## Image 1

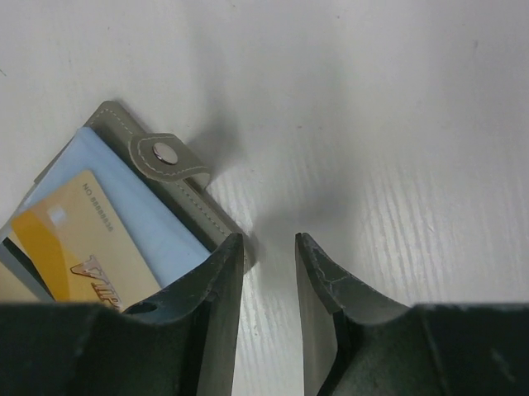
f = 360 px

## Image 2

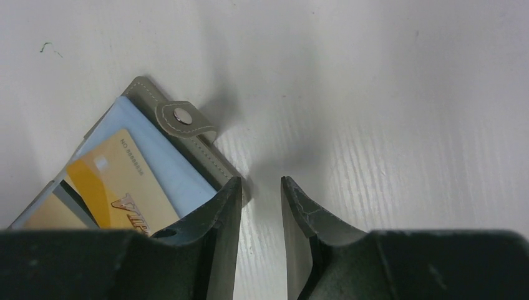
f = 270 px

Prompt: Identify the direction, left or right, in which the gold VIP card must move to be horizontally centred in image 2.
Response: Right.

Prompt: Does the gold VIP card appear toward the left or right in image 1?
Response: Left.

